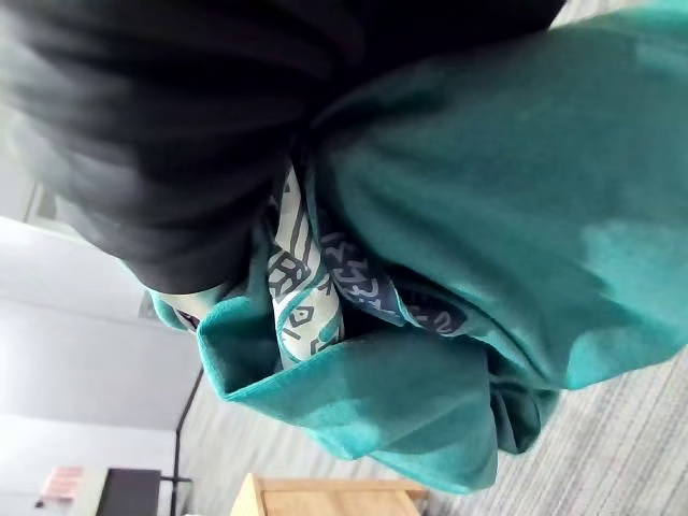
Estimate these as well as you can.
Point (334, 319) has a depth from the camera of 0.076 m.
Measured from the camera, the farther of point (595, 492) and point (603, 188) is point (595, 492).
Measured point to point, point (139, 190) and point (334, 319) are 0.046 m apart.
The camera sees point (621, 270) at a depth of 0.081 m.
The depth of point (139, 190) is 0.047 m.
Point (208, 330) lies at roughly 0.073 m from the camera.
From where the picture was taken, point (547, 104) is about 0.060 m away.
